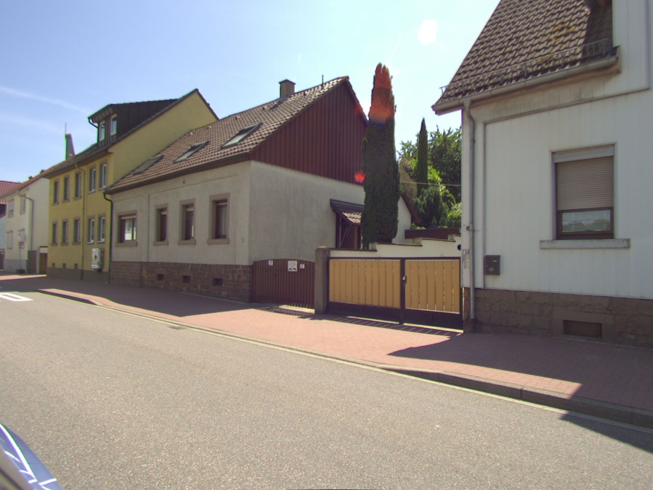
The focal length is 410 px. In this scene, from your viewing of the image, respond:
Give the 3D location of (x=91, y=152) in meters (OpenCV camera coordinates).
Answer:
(-14.87, -5.71, 26.21)

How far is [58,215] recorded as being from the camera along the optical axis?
89.1 ft

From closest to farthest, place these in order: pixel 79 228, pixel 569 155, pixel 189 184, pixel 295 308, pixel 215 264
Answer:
1. pixel 569 155
2. pixel 295 308
3. pixel 215 264
4. pixel 189 184
5. pixel 79 228

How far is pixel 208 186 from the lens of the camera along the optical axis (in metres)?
14.8

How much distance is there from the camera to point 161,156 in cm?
2043

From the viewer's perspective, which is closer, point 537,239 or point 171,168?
point 537,239

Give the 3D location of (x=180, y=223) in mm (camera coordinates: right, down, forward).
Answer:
(-5757, -818, 16203)

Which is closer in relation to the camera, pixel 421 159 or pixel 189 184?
pixel 189 184

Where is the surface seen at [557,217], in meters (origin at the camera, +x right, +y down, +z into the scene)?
(4.13, -0.47, 7.16)

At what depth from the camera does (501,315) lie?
7.64m

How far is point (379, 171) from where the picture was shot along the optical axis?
43.0 ft

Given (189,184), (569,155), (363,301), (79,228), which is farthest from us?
(79,228)

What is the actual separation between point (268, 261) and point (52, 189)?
2278 centimetres

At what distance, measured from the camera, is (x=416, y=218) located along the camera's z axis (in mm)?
20570

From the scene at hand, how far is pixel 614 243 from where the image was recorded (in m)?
6.50

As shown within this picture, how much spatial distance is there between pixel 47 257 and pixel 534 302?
34214 mm

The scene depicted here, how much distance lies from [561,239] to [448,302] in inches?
97.5

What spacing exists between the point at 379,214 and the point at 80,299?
1062cm

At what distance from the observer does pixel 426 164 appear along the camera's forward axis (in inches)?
1102

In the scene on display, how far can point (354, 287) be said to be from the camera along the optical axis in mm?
10256

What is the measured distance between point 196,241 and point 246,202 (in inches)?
128

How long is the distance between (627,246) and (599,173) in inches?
51.2

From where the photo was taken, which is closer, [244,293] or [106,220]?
[244,293]
